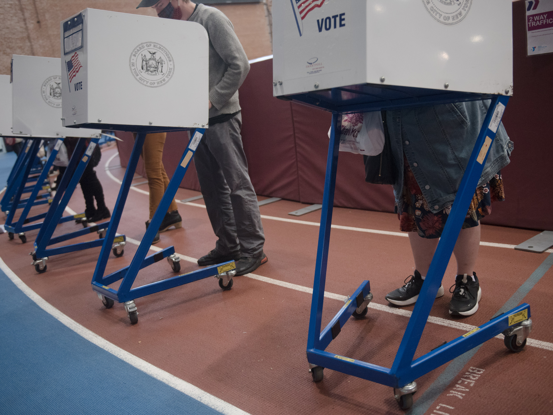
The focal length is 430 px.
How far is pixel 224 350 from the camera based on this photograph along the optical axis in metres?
2.15

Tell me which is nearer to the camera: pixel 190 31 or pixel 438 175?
pixel 438 175

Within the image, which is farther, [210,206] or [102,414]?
[210,206]

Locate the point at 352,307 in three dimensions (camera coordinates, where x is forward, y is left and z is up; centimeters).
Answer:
(205, -37, -48)

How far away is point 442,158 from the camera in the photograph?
1.76m

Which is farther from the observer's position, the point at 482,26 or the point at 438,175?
the point at 438,175

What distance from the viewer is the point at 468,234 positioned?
1982 mm

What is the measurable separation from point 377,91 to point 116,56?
1537 millimetres

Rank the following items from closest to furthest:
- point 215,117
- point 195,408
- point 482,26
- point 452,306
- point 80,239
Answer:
point 482,26
point 195,408
point 452,306
point 215,117
point 80,239

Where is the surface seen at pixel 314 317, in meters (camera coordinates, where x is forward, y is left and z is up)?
(1.67, -0.15, -0.43)

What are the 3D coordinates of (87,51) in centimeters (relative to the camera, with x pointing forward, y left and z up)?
(220, 97, 80)

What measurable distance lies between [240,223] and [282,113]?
2393 mm

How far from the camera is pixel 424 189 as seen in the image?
1812 millimetres

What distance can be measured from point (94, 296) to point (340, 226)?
2238 millimetres

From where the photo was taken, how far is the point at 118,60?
90.0 inches

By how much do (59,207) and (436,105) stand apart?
3.31 meters

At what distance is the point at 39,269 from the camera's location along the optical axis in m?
3.81

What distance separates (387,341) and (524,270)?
1.19m

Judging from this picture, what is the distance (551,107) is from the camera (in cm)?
303

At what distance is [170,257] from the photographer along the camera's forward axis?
3.34 m

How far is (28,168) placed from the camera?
16.6ft

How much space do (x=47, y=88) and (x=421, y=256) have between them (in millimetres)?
3768

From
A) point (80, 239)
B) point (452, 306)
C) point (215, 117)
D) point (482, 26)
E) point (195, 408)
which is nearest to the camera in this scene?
point (482, 26)
